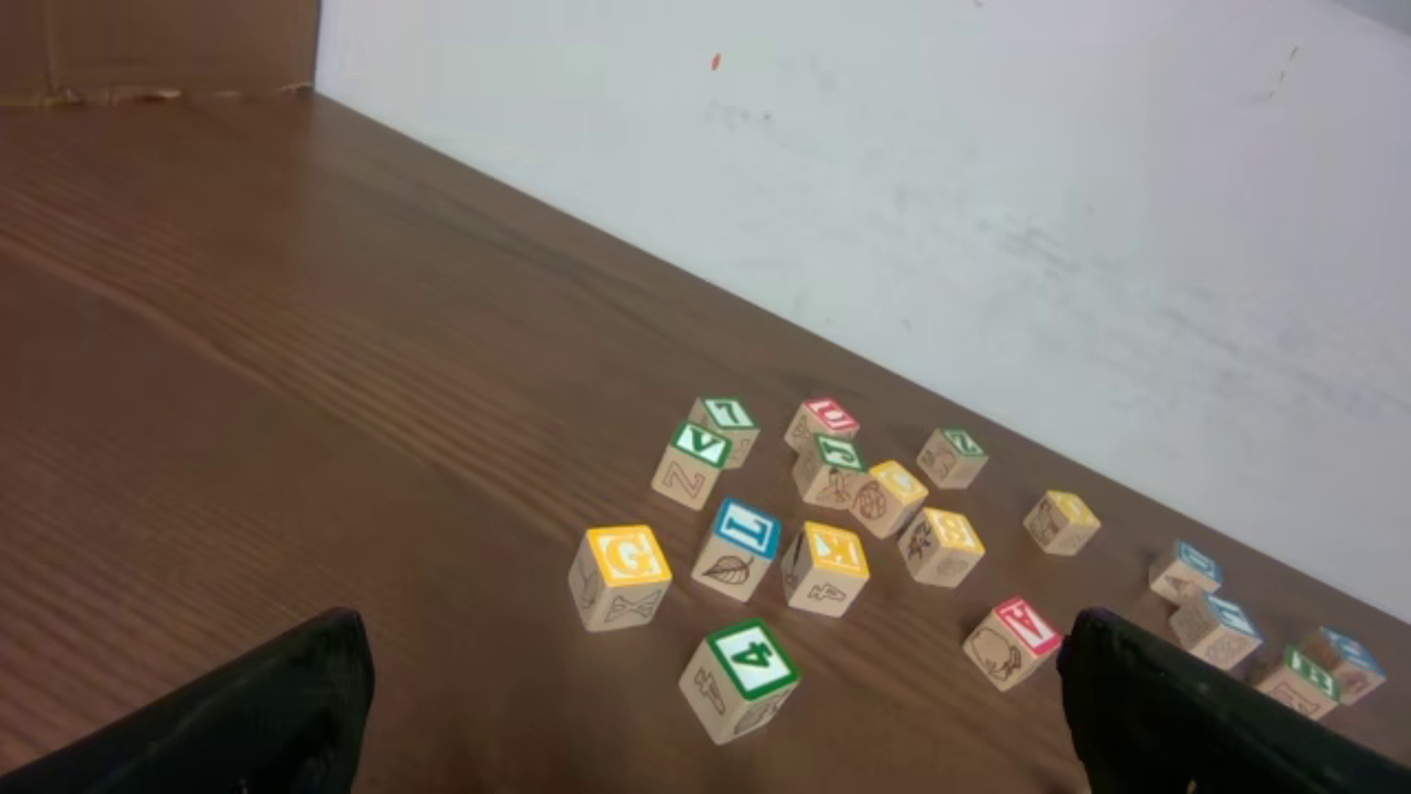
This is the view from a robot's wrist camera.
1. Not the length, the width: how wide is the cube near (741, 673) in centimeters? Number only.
4
